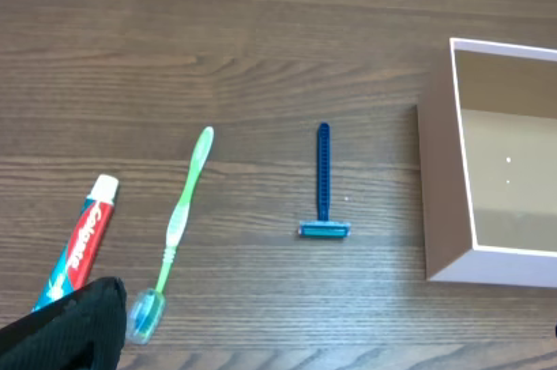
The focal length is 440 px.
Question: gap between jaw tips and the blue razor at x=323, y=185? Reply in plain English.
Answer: Distance from the claw tips to the blue razor at x=323, y=185 is estimated at 309 mm.

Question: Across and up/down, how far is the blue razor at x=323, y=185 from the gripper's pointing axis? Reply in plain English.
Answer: To line the gripper up with the blue razor at x=323, y=185 in its own frame, it should move 20 mm left and 139 mm down.

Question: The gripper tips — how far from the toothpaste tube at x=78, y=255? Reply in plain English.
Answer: The gap from the gripper tips to the toothpaste tube at x=78, y=255 is around 318 mm.

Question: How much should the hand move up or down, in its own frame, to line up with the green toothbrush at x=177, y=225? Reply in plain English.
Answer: The up/down offset of the green toothbrush at x=177, y=225 from the tool axis, in the gripper frame, is 152 mm down.

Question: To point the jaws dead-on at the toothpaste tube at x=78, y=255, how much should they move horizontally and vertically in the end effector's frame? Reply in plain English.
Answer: In the end effector's frame, pointing the fingers straight at the toothpaste tube at x=78, y=255 calls for a shift of 203 mm left and 151 mm down.

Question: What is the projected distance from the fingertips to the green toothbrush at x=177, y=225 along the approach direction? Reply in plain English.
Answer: The along-axis distance from the fingertips to the green toothbrush at x=177, y=225 works out to 231 mm.

